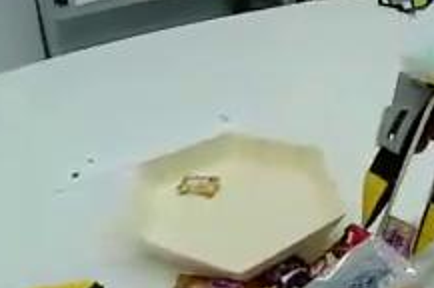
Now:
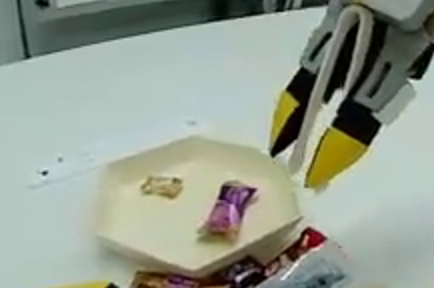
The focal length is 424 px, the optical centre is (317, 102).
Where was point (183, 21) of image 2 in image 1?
[204, 14]
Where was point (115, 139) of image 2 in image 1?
[146, 137]
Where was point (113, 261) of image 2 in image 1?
[152, 264]
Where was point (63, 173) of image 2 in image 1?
[93, 174]
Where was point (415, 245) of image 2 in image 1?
out of view
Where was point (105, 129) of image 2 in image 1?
[135, 127]
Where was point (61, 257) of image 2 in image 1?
[98, 262]
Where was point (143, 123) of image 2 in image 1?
[173, 120]
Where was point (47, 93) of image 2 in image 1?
[72, 92]
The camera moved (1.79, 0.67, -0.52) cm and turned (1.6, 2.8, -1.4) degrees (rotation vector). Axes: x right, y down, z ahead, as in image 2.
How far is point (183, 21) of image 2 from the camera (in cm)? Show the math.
Match in image 1: (204, 14)
Lens distortion: too large to triangulate
Estimated depth ≈ 279.7 cm
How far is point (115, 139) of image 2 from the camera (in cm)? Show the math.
Match in image 1: (146, 137)
Lens distortion: too large to triangulate
Estimated depth ≈ 54.0 cm
